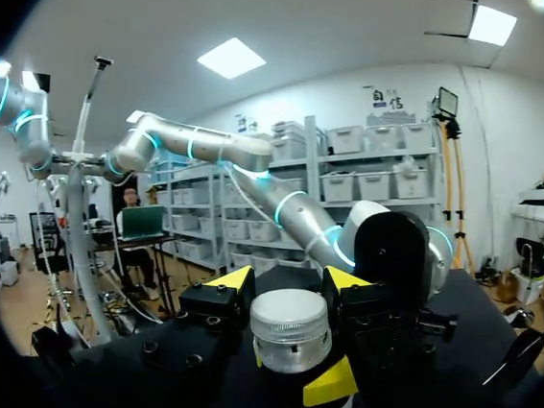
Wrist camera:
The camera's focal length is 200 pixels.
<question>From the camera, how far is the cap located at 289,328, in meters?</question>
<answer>approx. 0.080 meters</answer>
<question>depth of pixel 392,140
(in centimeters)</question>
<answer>approx. 142.8 centimeters</answer>
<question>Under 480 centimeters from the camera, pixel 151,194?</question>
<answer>yes</answer>
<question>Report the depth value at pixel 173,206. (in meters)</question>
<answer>approx. 2.813 meters</answer>
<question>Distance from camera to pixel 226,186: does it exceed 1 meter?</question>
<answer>yes</answer>
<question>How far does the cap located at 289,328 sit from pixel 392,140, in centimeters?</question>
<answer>approx. 178.4 centimeters</answer>
